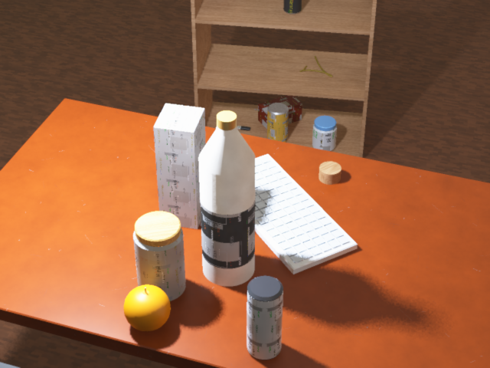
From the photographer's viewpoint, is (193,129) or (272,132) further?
(272,132)

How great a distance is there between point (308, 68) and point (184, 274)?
1.58m

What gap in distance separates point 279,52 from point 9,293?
1.72 m

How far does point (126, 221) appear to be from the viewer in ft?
5.79

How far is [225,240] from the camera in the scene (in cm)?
157.3

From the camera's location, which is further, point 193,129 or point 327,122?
point 327,122

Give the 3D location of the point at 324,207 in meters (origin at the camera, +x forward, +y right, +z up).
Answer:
(1.798, 0.145, -0.043)

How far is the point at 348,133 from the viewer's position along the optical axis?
3.19m

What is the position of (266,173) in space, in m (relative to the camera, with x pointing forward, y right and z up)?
(1.849, 0.040, 0.019)

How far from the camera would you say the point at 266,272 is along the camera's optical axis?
166.2 centimetres

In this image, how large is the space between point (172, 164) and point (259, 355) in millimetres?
370

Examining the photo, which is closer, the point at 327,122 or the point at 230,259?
the point at 230,259

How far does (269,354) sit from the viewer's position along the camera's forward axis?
1.50 meters

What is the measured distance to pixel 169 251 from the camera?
5.039 ft

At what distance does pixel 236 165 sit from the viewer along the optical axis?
1492mm

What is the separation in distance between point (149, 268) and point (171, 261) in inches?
1.42

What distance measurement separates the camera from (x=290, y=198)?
179.0cm
